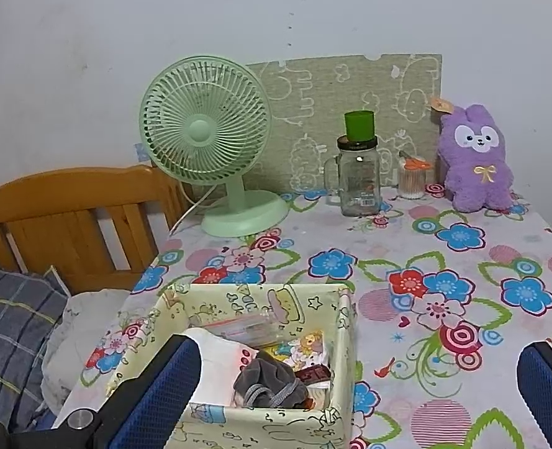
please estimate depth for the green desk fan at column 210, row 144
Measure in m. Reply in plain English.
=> The camera sees the green desk fan at column 210, row 144 at a depth of 0.580 m.
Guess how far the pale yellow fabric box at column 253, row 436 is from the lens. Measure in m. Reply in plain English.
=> The pale yellow fabric box at column 253, row 436 has a depth from the camera of 0.261 m.
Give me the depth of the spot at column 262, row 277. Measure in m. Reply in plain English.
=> The camera is separated from the spot at column 262, row 277 by 0.570 m.
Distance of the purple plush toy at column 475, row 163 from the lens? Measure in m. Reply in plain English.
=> In this image, the depth of the purple plush toy at column 475, row 163 is roughly 0.625 m.
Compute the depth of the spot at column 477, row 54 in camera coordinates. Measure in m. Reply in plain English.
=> The spot at column 477, row 54 lies at roughly 0.642 m from the camera.
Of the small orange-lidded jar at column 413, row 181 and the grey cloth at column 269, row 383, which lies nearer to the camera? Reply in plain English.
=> Between the small orange-lidded jar at column 413, row 181 and the grey cloth at column 269, row 383, the lens is nearest to the grey cloth.
